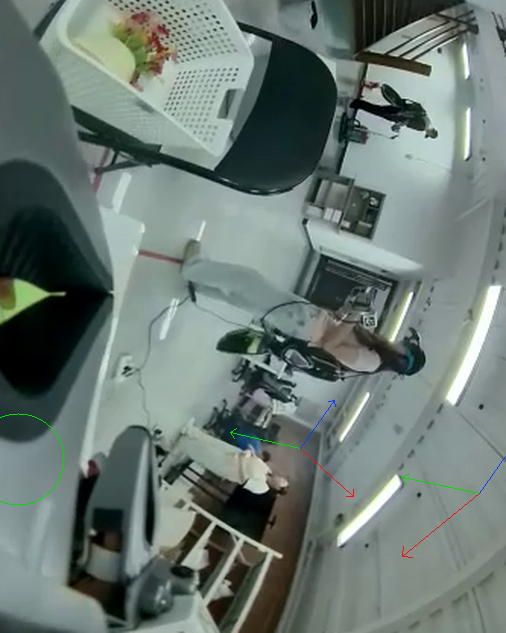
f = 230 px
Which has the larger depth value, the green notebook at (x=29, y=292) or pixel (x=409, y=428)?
Pixel (x=409, y=428)

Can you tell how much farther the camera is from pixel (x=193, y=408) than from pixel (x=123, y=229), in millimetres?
Roughly 2379 millimetres

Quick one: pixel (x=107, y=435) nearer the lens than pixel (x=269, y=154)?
Nope

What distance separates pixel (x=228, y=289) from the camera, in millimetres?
Roughly 1359 millimetres

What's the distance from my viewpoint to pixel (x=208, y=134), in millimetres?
Roughly 368 millimetres

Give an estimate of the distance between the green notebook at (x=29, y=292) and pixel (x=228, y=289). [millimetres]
Roughly 1102 millimetres

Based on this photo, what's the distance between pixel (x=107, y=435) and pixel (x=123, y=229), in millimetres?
Roughly 1616 millimetres

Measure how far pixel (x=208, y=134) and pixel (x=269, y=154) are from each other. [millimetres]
Roughly 133 millimetres

